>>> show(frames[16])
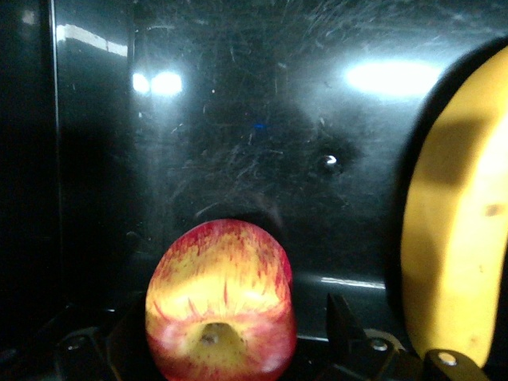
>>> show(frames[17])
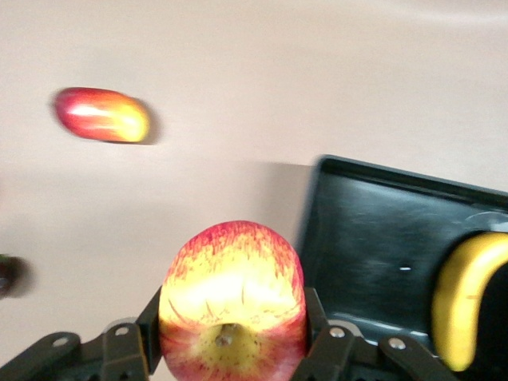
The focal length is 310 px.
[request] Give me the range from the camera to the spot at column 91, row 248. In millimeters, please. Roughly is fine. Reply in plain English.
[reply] Maybe 437 mm.
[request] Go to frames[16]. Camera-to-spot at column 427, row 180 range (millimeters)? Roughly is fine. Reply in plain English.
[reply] Roughly 147 mm from the viewpoint.
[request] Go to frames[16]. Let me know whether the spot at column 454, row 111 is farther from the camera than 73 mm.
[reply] Yes.
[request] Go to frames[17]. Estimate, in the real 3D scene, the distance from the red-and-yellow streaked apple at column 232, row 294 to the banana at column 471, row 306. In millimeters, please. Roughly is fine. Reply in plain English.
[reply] Close to 377 mm.
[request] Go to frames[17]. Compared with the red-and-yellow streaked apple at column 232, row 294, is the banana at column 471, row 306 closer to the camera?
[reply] No.
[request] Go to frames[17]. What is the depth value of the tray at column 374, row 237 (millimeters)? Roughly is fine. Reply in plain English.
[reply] 407 mm, roughly.
